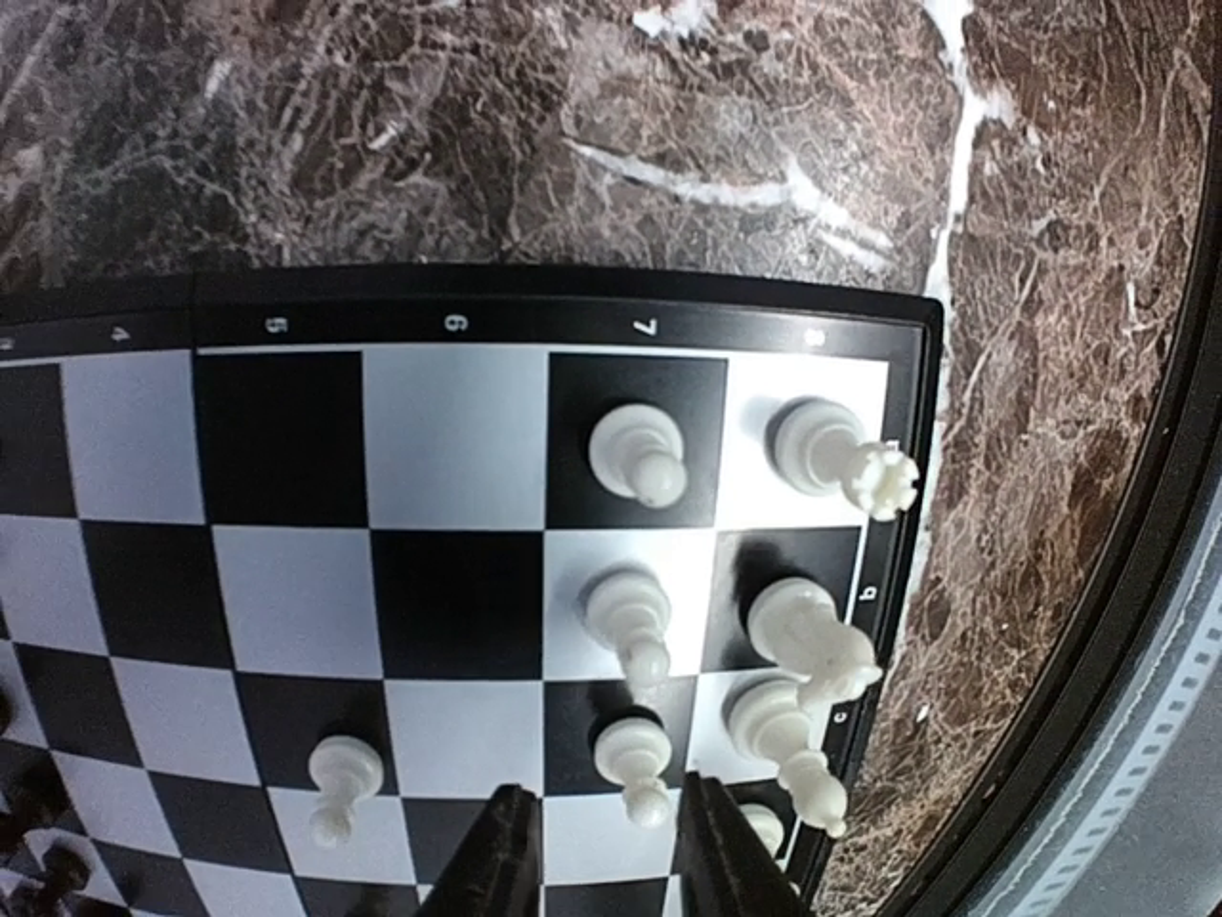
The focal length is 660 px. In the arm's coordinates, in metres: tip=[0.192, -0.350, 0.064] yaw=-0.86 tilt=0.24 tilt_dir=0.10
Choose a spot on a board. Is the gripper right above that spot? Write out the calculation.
Board: pixel (308, 511)
Where the gripper would land: (584, 694)
Error right in the picture ≈ -0.049 m
Error up in the picture ≈ 0.041 m
Picture right, in the arm's axes = (cos(yaw), sin(yaw)) = (cos(-0.86), sin(-0.86)) = (0.652, -0.758)
Picture up, in the arm's axes = (-sin(yaw), cos(yaw)) = (0.758, 0.652)
Move = error right × picture right + error up × picture up = -0.049 × (0.652, -0.758) + 0.041 × (0.758, 0.652) = (-0.001, 0.064) m
Goal = tip + move = (0.192, -0.350) + (-0.001, 0.064) = (0.191, -0.286) m
Length of the move = √((-0.001)² + 0.064²) = 0.064 m
Lined up (within 0.02 m)? 0.064 ≥ 0.02, so no
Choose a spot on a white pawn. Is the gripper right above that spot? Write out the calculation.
White pawn: pixel (634, 440)
Where the gripper would land: (584, 694)
Error right in the picture ≈ 0.008 m
Error up in the picture ≈ 0.054 m
Picture right, in the arm's axes = (cos(yaw), sin(yaw)) = (cos(-0.86), sin(-0.86)) = (0.652, -0.758)
Picture up, in the arm's axes = (-sin(yaw), cos(yaw)) = (0.758, 0.652)
Move = error right × picture right + error up × picture up = 0.008 × (0.652, -0.758) + 0.054 × (0.758, 0.652) = (0.046, 0.029) m
Goal = tip + move = (0.192, -0.350) + (0.046, 0.029) = (0.238, -0.321) m
Length of the move = √(0.046² + 0.029²) = 0.054 m
Lined up (within 0.02 m)? 0.054 ≥ 0.02, so no
